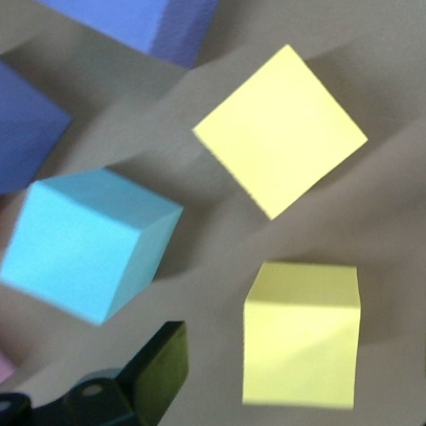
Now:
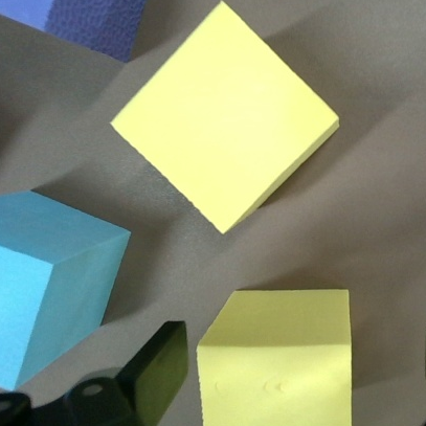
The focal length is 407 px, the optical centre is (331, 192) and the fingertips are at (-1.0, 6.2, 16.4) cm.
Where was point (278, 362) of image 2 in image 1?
[304, 318]
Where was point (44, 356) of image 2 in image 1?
[121, 301]
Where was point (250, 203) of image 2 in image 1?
[296, 199]
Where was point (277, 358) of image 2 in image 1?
[303, 315]
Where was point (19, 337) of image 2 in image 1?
[106, 285]
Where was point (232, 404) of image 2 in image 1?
[267, 347]
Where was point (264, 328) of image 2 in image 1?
[293, 291]
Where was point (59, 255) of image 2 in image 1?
[142, 225]
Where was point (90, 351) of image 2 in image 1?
[144, 302]
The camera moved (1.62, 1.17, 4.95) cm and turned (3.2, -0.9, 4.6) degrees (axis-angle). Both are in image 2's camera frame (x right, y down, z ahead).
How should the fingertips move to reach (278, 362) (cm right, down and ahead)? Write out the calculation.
In image 1: (304, 318)
Lens distortion: small
Without the rotation = (304, 318) rotated by (-3.2, 0.9, -4.6) degrees = (321, 345)
Parallax in x = 321 − 278 = 43 px
Pixels from centre = 321 − 331 = -10 px
Depth = (focal length × move right − pixels from centre × move ahead) ÷ parallax = (407 × 1.62 − (-10) × 4.95) ÷ 43 = (659.34 − (-49.5)) ÷ 43 = 708.84 ÷ 43 = 16.5 cm
Right of the camera = (x − centre x) × depth ÷ focal length = (278 − 331) × 16.5 ÷ 407 = -2.1 cm
Down from the camera = (y − centre y) × depth ÷ focal length = (362 − 192) × 16.5 ÷ 407 = 6.9 cm
From the fingertips = (right, down, depth) − fingertips = (-2.1, 6.9, 16.5) − (-1.0, 6.2, 16.4) = (-1.1, 0.7, 0.1) cm
Between the fingers? yes
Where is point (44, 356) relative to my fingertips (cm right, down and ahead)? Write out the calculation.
In image 1: (121, 301)
Lens distortion: small
Without the rotation = (121, 301) rotated by (-3.2, 0.9, -4.6) degrees = (136, 341)
Parallax in x = 136 − 44 = 92 px
Pixels from centre = 136 − 331 = -195 px
Depth = (focal length × move right − pixels from centre × move ahead) ÷ parallax = (407 × 1.62 − (-195) × 4.95) ÷ 92 = (659.34 − (-965.25)) ÷ 92 = 1624.59 ÷ 92 = 17.7 cm
Right of the camera ≈ -12.7 cm
Down from the camera ≈ 7.2 cm
From the fingertips = (right, down, depth) − fingertips = (-12.7, 7.2, 17.7) − (-1.0, 6.2, 16.4) = (-11.7, 1.0, 1.3) cm
Between the fingers? no
